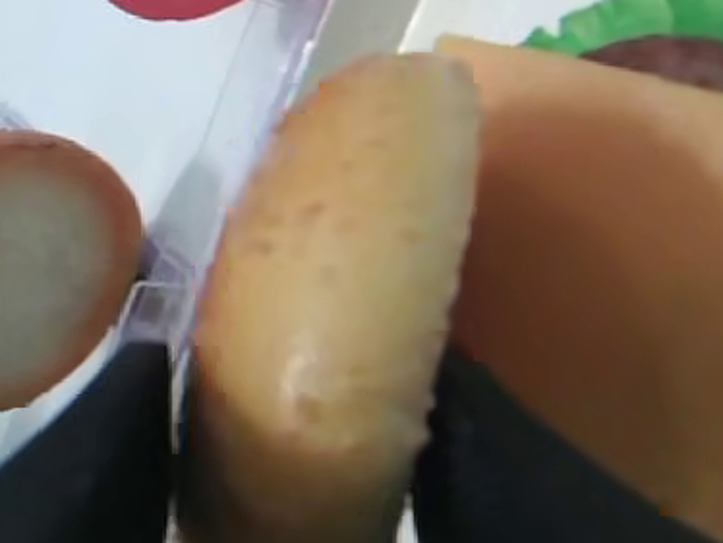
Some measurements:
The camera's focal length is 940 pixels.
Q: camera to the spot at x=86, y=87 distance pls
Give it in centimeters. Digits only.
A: 36.0
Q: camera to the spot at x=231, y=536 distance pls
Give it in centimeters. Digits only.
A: 10.3
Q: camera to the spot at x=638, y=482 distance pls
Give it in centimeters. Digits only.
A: 14.9
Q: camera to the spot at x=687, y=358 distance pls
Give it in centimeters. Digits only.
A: 14.6
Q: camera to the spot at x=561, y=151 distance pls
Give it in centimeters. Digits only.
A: 16.1
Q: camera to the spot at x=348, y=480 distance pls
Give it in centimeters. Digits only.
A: 9.5
